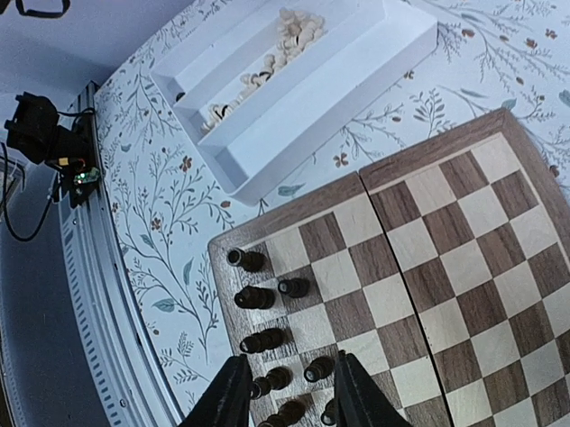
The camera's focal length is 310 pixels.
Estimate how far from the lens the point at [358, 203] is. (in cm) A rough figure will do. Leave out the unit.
22

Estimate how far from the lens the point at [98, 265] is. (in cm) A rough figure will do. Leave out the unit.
35

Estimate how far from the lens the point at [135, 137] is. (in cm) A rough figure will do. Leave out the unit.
40

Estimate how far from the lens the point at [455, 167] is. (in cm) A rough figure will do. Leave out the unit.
20

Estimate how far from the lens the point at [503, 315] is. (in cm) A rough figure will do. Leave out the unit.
16

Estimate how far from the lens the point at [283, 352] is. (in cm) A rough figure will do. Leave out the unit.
21

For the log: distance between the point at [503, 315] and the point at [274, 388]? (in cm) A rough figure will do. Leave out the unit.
17

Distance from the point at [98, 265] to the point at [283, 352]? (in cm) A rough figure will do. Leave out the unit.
29

